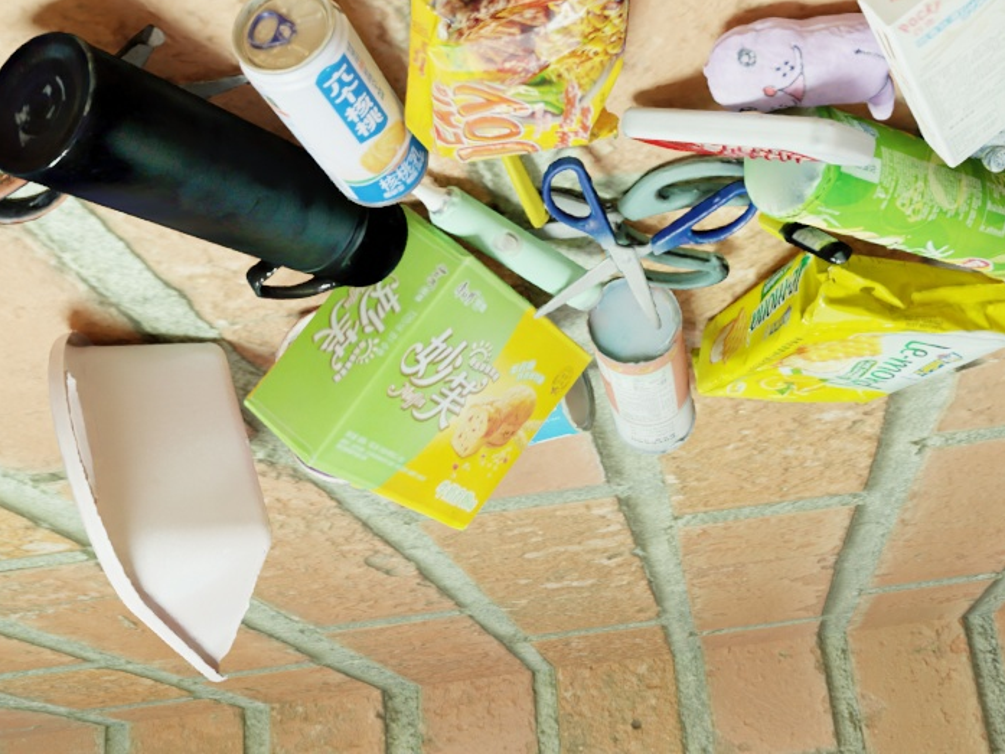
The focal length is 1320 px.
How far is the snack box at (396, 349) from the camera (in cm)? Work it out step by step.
Opposite edges: (483, 263), (317, 471)
Real size across the view ≈ 17.5 cm
Size in the image = √((483 - 317)² + (471 - 263)²) = 266 px
Depth = focal length × real size / size in the image = 1320 × 17.5 / 266 = 86.8 cm
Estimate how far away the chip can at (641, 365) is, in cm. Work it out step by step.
Opposite edges: (621, 278), (660, 453)
Real size across the view ≈ 13.9 cm
Size in the image = √((660 - 621)² + (453 - 278)²) = 179 px
Depth = focal length × real size / size in the image = 1320 × 13.9 / 179 = 102.5 cm
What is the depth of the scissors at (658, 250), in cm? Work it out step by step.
Opposite edges: (545, 208), (752, 211)
Real size across the view ≈ 13.4 cm
Size in the image = √((752 - 545)² + (211 - 208)²) = 207 px
Depth = focal length × real size / size in the image = 1320 × 13.4 / 207 = 85.4 cm
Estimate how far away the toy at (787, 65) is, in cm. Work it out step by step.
Opposite edges: (703, 70), (892, 83)
Real size across the view ≈ 9.8 cm
Size in the image = √((892 - 703)² + (83 - 70)²) = 189 px
Depth = focal length × real size / size in the image = 1320 × 9.8 / 189 = 68.4 cm
